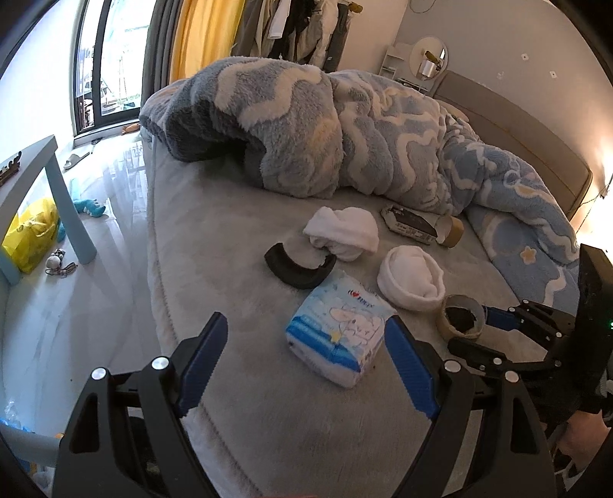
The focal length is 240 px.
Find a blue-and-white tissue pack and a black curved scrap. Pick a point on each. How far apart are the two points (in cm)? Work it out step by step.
Blue-and-white tissue pack: pixel (341, 333), depth ≈ 13.5 cm
Black curved scrap: pixel (297, 268), depth ≈ 17.8 cm
Gap across the image ≈ 4.6 cm
Depth gap = 17.8 - 13.5 = 4.3 cm
Straight-line distance = √(gap across the image² + depth gap²) = √(4.6² + 4.3²) = 6.3 cm
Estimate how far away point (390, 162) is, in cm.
27.2
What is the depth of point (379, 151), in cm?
26.3
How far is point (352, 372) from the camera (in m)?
0.119
